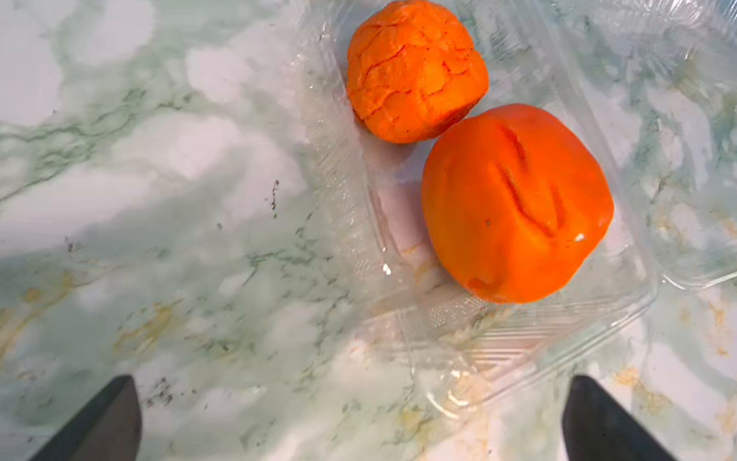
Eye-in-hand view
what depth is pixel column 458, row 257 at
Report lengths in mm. roughly 217 mm
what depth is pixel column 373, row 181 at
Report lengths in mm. roughly 243 mm
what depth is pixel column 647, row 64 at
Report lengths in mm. roughly 416 mm
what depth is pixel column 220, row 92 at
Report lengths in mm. roughly 213 mm
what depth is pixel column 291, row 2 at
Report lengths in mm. roughly 245 mm
